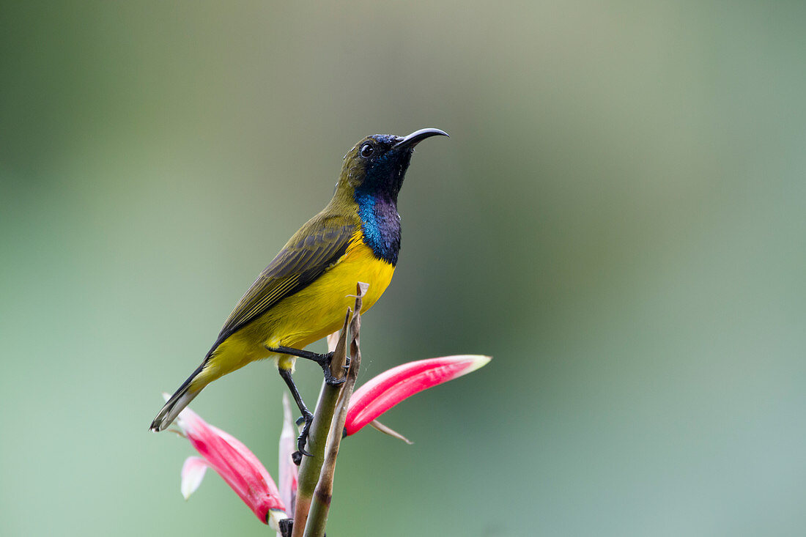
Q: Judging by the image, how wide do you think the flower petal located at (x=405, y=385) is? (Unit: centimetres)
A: 0.8 centimetres
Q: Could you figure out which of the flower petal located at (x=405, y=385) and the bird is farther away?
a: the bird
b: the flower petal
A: a
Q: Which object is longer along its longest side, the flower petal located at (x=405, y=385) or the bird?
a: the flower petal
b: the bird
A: b
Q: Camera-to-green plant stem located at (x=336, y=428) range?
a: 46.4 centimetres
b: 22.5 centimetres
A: b
